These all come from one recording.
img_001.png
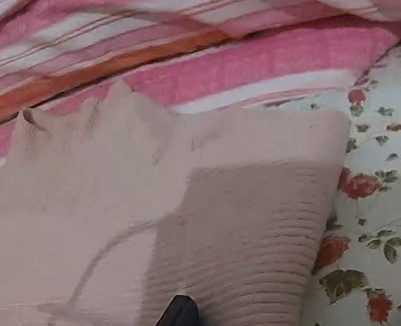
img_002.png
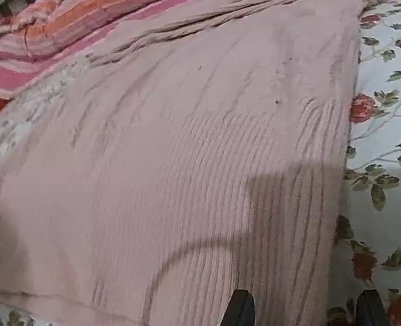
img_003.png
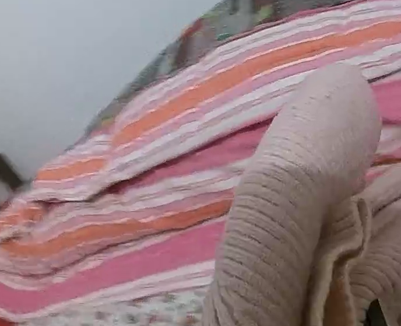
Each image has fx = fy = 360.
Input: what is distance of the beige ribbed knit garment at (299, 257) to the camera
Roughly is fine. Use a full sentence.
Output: The photo places the beige ribbed knit garment at (299, 257) at a depth of 9 cm.
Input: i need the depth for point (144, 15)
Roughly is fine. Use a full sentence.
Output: The estimated depth of point (144, 15) from the camera is 74 cm.
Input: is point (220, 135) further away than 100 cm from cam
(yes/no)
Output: no
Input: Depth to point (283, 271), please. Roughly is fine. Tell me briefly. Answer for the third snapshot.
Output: The z-distance from the camera to point (283, 271) is 8 cm.
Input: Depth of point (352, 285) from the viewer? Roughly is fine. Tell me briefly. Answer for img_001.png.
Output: Point (352, 285) has a depth from the camera of 12 cm.
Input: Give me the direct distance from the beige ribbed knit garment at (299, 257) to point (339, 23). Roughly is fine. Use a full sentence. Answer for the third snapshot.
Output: A straight line from the beige ribbed knit garment at (299, 257) to point (339, 23) would be 39 cm long.
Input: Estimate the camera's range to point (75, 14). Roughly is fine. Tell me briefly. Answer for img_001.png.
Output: The z-distance from the camera to point (75, 14) is 30 cm.
